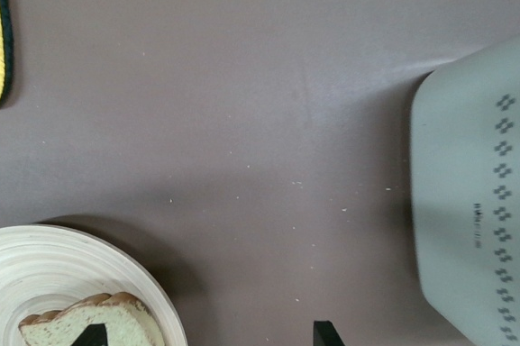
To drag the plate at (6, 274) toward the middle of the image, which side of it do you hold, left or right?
Right

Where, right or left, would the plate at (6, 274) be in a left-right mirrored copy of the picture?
Right

